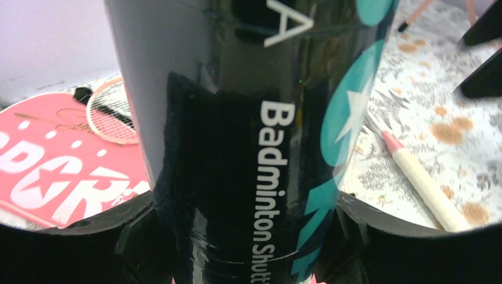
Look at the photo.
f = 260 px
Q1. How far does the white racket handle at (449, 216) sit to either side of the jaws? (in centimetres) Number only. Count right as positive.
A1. 24.5

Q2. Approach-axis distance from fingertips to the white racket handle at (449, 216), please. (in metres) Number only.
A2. 0.051

